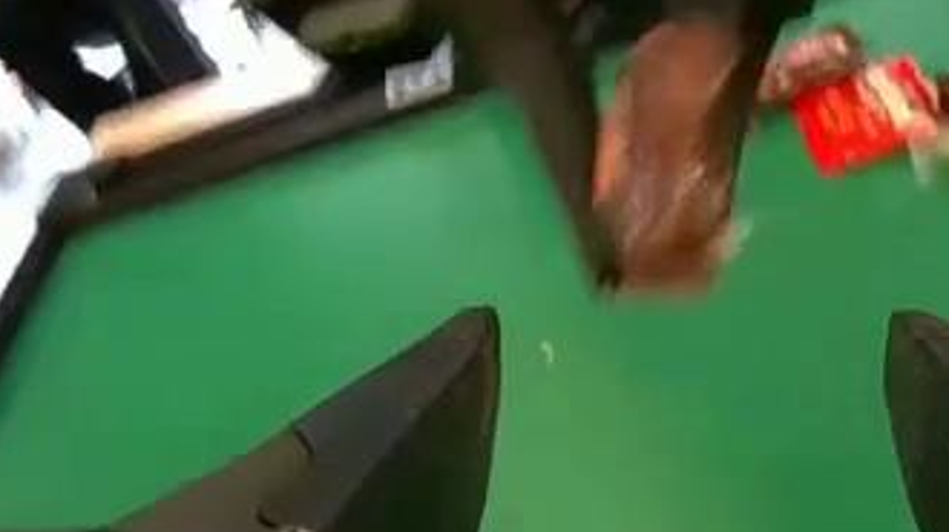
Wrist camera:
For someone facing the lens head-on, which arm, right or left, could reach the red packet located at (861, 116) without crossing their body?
left
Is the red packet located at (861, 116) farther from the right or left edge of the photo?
left
